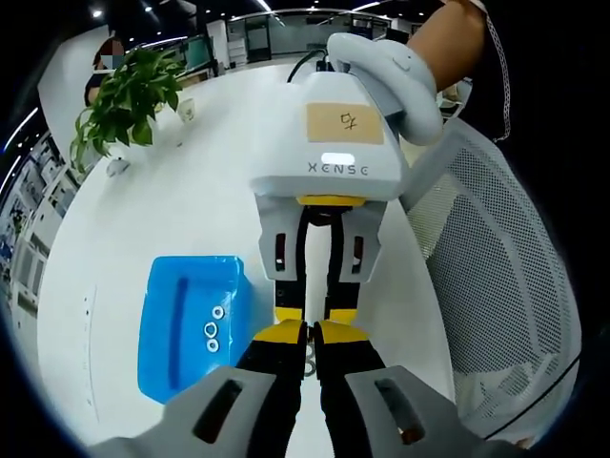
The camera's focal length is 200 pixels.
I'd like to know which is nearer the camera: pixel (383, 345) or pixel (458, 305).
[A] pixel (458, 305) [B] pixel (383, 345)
[B] pixel (383, 345)
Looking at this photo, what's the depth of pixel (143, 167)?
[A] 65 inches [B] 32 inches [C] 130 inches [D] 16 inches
[D] 16 inches
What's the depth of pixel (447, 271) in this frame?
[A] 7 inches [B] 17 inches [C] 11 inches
[C] 11 inches
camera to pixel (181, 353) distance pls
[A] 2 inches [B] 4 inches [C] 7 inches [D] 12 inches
[C] 7 inches
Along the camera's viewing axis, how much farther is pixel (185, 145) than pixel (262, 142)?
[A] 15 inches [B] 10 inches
[A] 15 inches
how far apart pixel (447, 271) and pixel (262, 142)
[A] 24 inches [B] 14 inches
[B] 14 inches
